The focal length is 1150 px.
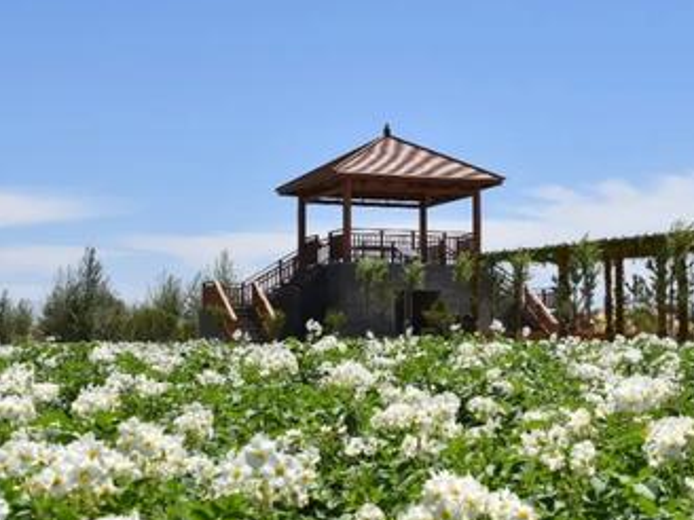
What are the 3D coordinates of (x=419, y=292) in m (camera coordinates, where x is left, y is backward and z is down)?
(-2.22, -34.90, 1.00)

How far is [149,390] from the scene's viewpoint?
7167 mm

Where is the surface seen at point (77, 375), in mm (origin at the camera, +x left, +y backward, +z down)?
(2201, -9567, 944)

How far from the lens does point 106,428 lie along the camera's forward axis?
5920 millimetres

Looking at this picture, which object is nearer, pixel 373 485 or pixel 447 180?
pixel 373 485

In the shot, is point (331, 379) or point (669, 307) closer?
point (331, 379)

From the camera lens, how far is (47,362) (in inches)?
423

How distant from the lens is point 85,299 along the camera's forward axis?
34741 millimetres

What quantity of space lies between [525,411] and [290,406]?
1420mm

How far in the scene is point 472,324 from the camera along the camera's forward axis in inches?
1344

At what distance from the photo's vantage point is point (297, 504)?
370 centimetres

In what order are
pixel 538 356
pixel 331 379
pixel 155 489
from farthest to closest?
pixel 538 356
pixel 331 379
pixel 155 489

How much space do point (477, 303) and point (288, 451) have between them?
2884 centimetres

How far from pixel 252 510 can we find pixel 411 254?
3109 cm

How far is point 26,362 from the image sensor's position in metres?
11.1

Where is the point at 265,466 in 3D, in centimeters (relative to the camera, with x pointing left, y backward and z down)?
(25, -358, 64)

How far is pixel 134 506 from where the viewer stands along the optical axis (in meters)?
3.88

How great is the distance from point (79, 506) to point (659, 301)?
2609 centimetres

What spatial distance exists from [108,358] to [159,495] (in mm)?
6457

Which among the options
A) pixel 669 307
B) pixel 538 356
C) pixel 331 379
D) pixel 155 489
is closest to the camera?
pixel 155 489

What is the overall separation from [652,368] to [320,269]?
23734 millimetres

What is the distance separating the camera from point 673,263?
1099 inches
